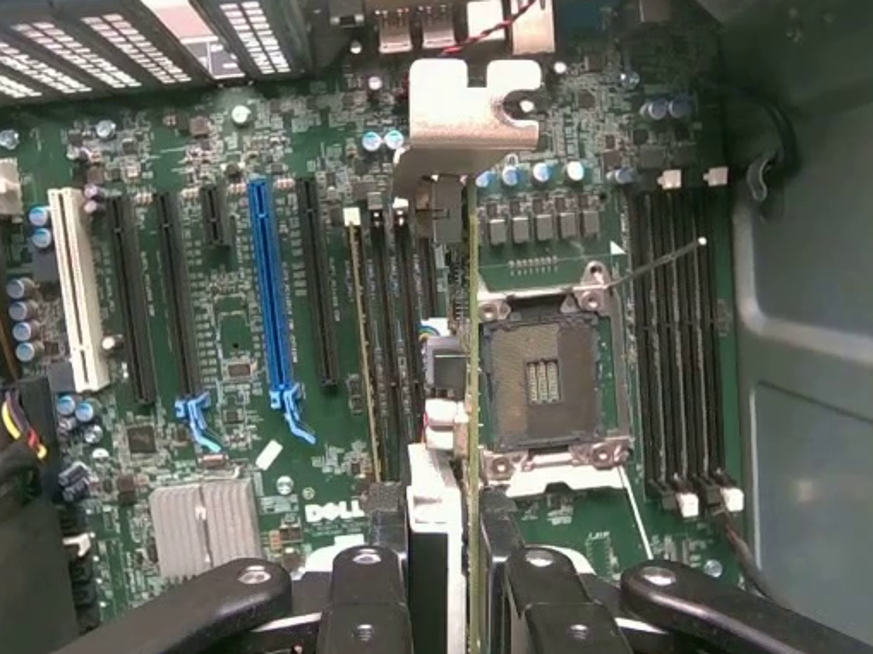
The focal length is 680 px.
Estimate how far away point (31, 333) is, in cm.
29.2
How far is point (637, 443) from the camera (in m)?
0.31
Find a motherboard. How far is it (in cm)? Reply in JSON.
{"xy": [235, 314], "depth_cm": 29.7}
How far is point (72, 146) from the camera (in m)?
0.29
